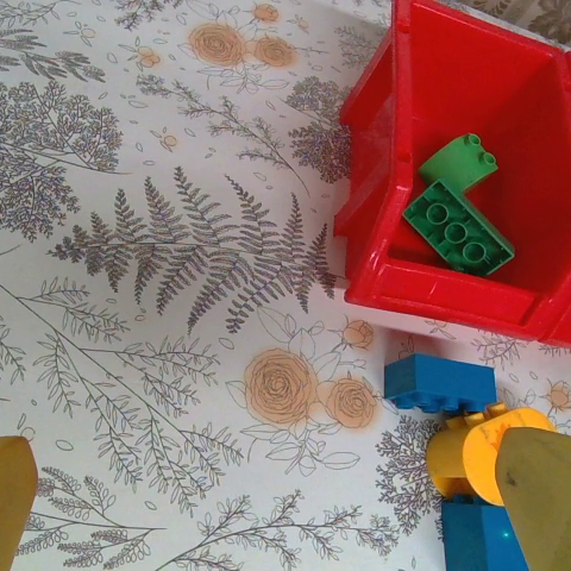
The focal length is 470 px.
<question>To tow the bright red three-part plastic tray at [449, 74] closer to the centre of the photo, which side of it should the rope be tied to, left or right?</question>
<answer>Left</answer>
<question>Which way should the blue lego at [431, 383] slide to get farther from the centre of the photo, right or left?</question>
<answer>Right</answer>
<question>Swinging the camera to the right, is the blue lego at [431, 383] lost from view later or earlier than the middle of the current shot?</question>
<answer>Later</answer>
